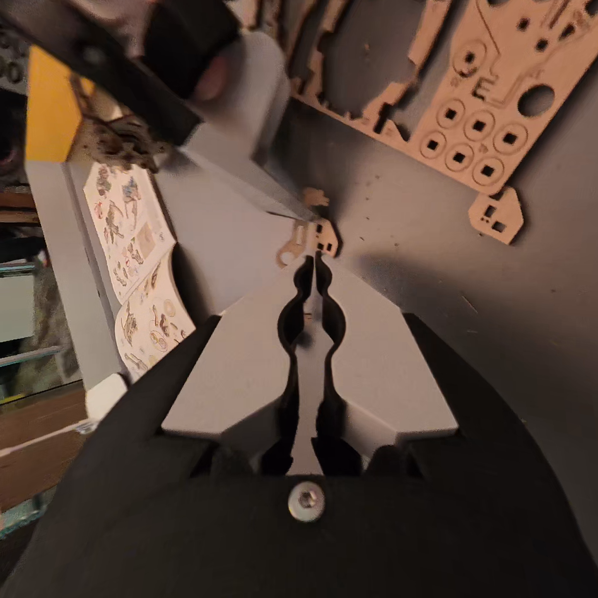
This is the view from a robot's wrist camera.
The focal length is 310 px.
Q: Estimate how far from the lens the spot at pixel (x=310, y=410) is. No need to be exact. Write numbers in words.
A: twenty centimetres
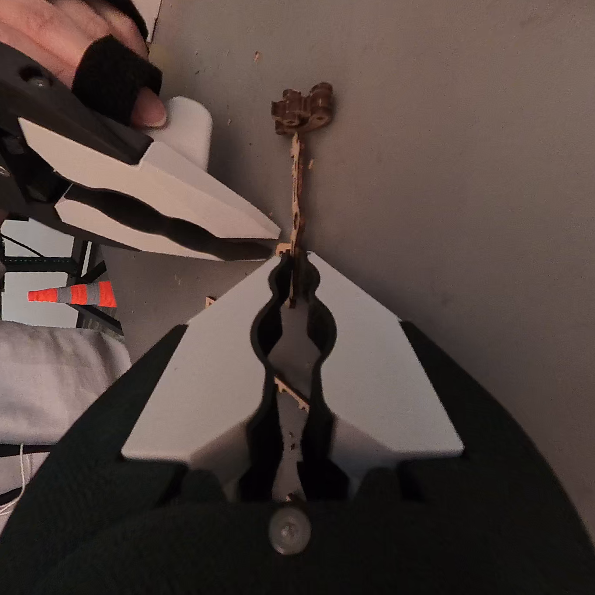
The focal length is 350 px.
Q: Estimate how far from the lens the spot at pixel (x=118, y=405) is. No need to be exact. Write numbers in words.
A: seven centimetres
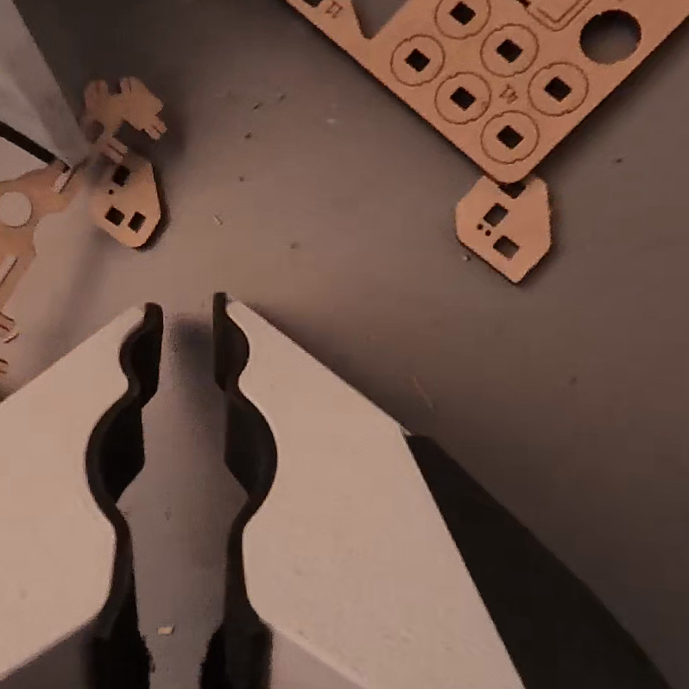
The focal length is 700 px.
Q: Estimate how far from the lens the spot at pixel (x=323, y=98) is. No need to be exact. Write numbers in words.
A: sixteen centimetres
